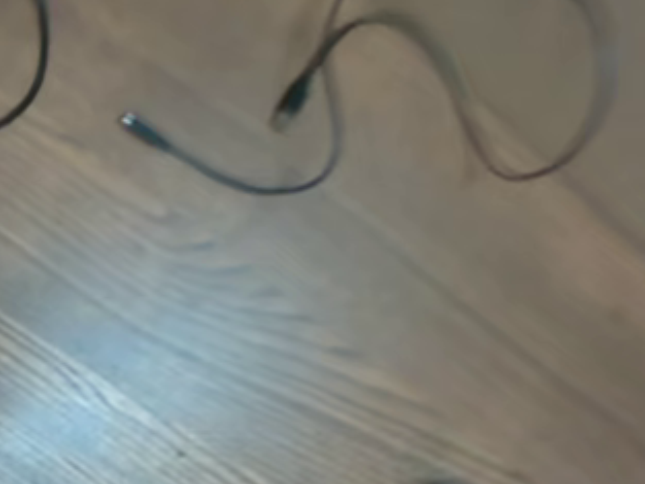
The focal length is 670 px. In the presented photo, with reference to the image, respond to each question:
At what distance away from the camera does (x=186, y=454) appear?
0.44 meters

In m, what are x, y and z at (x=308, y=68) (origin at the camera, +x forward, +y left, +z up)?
(0.526, 0.013, 0.132)

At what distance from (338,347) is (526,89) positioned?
266 mm

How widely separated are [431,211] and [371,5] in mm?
174

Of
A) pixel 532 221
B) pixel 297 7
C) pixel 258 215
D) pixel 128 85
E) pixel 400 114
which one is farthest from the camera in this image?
pixel 532 221

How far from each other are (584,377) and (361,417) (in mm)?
229

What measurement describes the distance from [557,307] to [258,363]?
0.946ft

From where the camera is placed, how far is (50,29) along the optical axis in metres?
0.43

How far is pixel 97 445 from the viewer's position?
0.41 m

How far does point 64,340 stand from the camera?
1.332ft

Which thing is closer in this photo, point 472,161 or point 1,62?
point 1,62

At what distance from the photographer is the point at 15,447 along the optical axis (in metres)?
0.38

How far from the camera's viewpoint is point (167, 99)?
46.6cm

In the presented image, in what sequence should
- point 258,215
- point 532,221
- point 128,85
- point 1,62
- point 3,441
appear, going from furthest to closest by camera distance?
point 532,221
point 258,215
point 128,85
point 1,62
point 3,441

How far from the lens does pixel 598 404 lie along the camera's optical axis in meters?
0.63

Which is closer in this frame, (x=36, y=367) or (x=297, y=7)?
(x=36, y=367)

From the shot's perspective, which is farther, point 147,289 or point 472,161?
point 472,161

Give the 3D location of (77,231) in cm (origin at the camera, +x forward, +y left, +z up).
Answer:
(42.0, 16.0, 0.7)

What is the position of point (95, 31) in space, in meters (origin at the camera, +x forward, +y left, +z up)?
(0.446, 0.155, 0.145)

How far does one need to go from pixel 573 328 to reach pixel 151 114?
0.41 meters

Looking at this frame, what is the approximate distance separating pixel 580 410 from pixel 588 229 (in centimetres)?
16.1

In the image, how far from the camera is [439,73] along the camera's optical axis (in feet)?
1.95

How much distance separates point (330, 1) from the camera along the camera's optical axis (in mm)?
549
